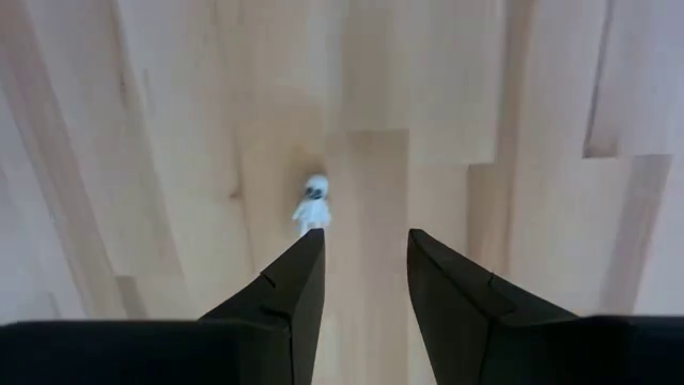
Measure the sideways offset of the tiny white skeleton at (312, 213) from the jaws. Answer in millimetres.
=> About 25 mm to the left, I think.
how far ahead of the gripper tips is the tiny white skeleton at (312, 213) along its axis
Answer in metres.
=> About 0.067 m, forward only.
